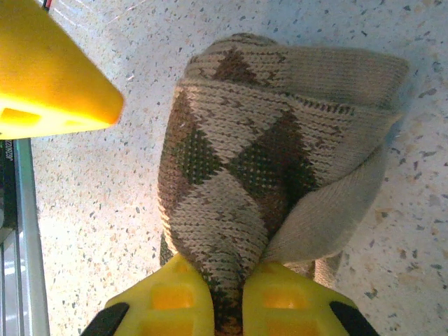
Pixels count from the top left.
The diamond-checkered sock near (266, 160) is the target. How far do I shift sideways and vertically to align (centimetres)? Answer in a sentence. Lining up the fingers on the diamond-checkered sock near (266, 160) means moving them 1.0 cm to the right and 4.0 cm up.
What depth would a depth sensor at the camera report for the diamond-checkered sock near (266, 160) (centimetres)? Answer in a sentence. The photo places the diamond-checkered sock near (266, 160) at a depth of 7.8 cm.
